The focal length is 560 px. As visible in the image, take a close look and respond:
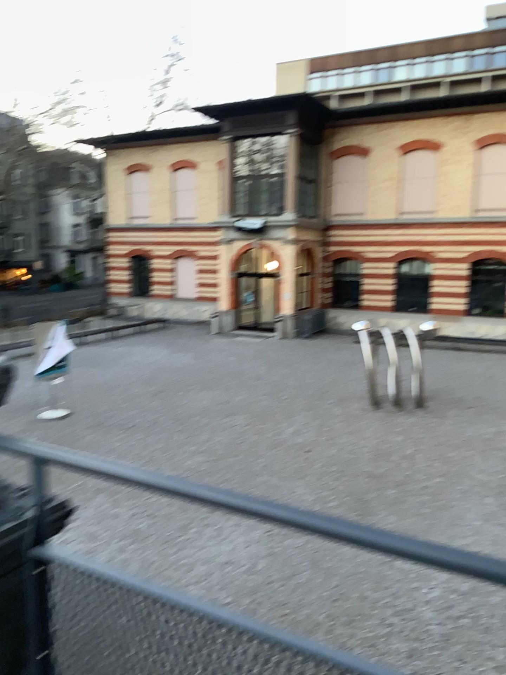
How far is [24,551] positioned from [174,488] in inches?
23.3

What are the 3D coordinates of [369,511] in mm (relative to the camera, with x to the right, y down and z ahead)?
(177, 275, 843)

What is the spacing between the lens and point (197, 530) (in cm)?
101

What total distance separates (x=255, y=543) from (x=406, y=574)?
269 mm

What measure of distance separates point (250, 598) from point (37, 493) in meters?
0.67

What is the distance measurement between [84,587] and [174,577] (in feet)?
0.59

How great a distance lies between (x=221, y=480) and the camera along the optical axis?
0.96m

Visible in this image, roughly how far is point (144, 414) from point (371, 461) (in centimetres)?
55

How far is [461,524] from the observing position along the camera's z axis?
2.59ft

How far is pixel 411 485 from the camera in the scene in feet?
2.94

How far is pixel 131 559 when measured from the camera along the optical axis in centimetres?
112

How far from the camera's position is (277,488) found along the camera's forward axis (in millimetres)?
934

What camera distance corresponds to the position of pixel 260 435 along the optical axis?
3.73 feet

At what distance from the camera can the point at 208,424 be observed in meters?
1.19

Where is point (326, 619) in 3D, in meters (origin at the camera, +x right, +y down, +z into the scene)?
(0.12, 0.46, 0.89)

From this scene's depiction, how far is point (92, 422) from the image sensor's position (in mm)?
1241

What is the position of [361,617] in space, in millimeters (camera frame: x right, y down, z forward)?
(167, 439, 852)
